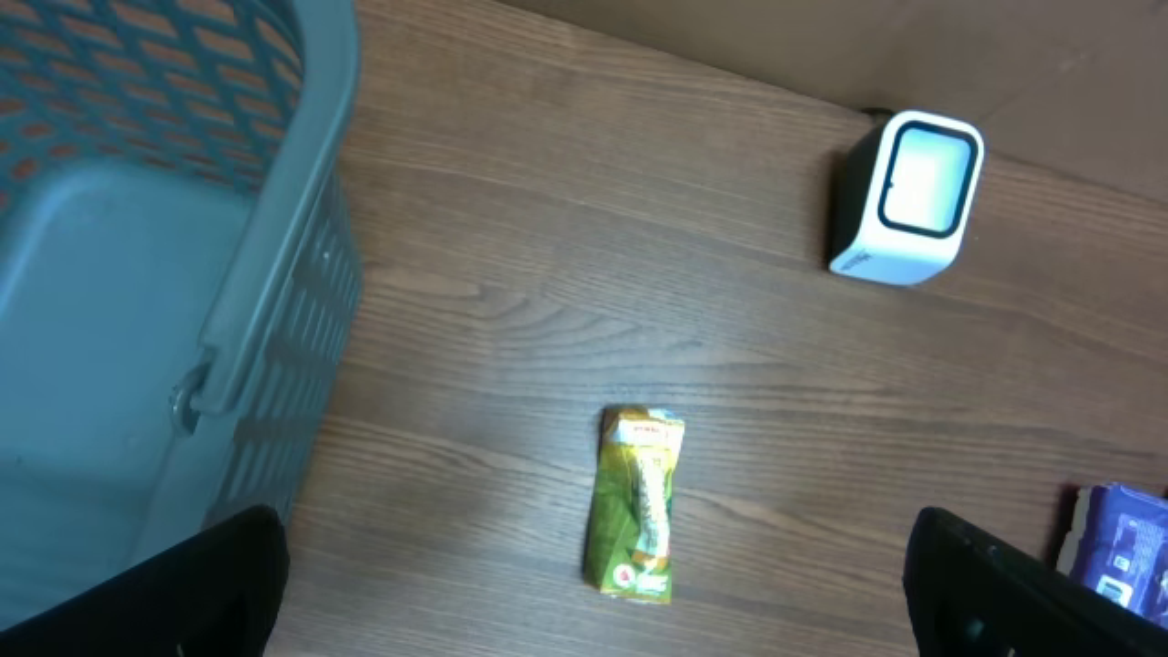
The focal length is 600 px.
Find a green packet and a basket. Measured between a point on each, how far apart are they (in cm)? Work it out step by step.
Green packet: pixel (626, 555), depth: about 41.5 cm
Basket: pixel (179, 267), depth: about 42.7 cm
Difference across the image: about 38.3 cm
Depth difference = 42.7 - 41.5 = 1.2 cm
Distance = sqrt(difference across the image^2 + depth difference^2) = sqrt(38.3^2 + 1.2^2) = 38.3 cm
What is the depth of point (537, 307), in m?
0.476
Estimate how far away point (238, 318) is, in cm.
17.8
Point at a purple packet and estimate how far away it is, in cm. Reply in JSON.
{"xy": [1114, 557], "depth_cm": 46.3}
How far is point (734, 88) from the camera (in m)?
0.539
